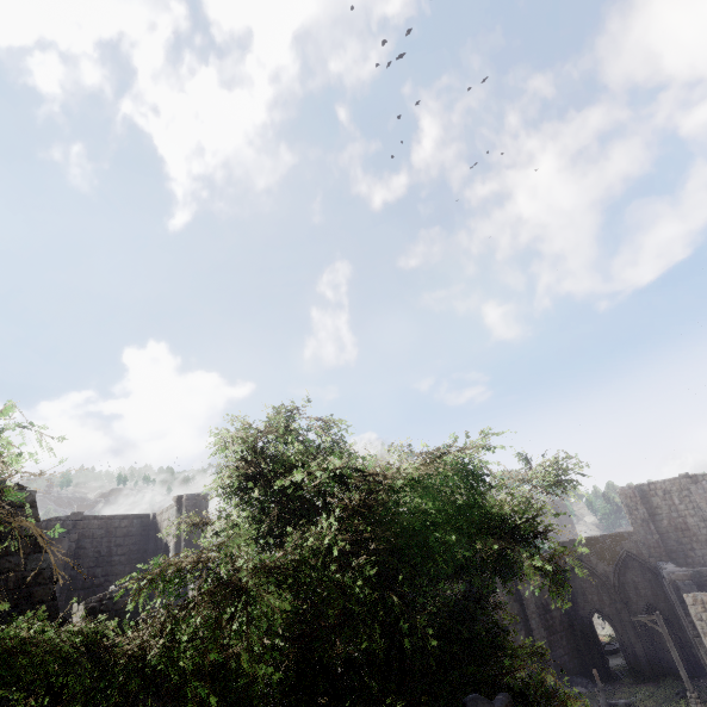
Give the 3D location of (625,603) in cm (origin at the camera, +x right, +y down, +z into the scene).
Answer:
(2234, 2068, 3245)

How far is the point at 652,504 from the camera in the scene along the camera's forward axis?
3415 cm

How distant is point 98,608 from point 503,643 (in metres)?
12.4

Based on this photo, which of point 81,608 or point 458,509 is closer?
point 458,509

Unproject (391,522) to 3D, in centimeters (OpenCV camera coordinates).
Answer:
(69, 316, 719)

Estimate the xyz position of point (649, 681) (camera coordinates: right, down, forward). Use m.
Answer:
(22.00, 24.50, 29.53)

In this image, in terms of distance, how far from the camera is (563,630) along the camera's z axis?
1284 inches

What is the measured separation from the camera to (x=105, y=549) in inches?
827

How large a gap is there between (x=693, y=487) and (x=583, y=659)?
16870 mm

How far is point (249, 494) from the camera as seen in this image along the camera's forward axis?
855 cm

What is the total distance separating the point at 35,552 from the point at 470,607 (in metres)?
13.4

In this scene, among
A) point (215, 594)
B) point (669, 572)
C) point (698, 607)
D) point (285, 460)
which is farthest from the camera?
point (669, 572)

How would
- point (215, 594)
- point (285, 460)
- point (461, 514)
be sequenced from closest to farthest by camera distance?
point (215, 594), point (461, 514), point (285, 460)

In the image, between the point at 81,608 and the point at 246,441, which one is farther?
the point at 81,608

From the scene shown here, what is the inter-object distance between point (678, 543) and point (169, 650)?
40.8m

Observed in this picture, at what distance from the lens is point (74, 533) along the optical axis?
20357mm

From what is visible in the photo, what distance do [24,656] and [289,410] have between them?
22.4 feet

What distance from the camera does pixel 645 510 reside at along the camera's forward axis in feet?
112

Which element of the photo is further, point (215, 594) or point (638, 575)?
point (638, 575)

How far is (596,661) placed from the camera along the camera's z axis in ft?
105

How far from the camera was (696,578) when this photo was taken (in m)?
24.4

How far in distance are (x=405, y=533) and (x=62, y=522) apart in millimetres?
21616

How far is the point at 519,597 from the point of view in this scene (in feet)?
105
